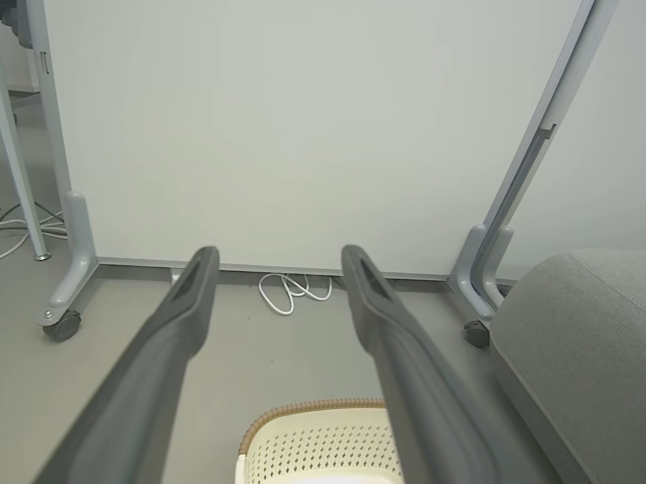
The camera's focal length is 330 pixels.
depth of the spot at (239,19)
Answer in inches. about 21.0 inches
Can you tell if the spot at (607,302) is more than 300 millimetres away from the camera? yes
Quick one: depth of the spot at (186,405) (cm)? about 56.0 centimetres
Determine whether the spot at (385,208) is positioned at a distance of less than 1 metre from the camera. yes
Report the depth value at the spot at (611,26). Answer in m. about 0.651 metres
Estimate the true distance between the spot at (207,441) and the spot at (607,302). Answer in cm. about 63.9 centimetres
